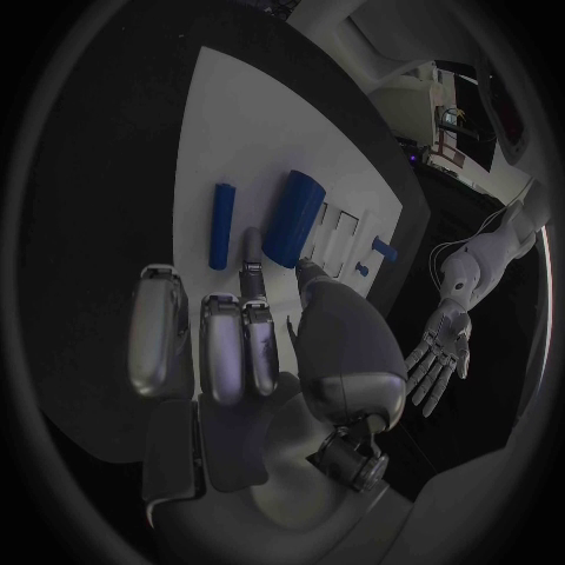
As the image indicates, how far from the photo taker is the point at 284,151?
109mm

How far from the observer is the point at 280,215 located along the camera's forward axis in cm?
11.5

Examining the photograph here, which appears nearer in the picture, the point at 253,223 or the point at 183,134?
the point at 183,134

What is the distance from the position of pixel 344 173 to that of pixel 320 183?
37mm

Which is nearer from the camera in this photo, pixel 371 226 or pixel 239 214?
pixel 239 214

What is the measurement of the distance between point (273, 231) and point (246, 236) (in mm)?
22

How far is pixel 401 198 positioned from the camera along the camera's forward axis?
0.253 meters

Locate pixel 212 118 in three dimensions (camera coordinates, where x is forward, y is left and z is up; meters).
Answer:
(0.074, 0.041, 0.082)

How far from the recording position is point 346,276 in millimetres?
238

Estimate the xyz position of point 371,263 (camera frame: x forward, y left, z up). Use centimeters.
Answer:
(27.1, -17.7, 2.8)

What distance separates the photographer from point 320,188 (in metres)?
0.109

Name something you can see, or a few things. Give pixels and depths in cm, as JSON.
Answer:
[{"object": "thick blue cylinder", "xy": [292, 219], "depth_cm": 11.3}, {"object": "slimmer blue rod", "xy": [221, 224], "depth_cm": 10.3}]

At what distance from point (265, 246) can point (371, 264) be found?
24.0cm

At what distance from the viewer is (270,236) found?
0.399 feet

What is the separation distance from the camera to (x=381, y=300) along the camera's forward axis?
432 millimetres

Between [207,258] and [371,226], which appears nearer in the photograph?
[207,258]

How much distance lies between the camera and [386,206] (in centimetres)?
22.6

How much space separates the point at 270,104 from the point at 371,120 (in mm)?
145
